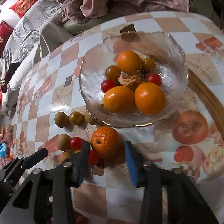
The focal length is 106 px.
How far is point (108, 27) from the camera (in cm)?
18.6
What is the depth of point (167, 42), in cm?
8.3
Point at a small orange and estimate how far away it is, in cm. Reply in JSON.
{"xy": [105, 143], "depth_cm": 10.9}
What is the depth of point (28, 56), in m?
0.83
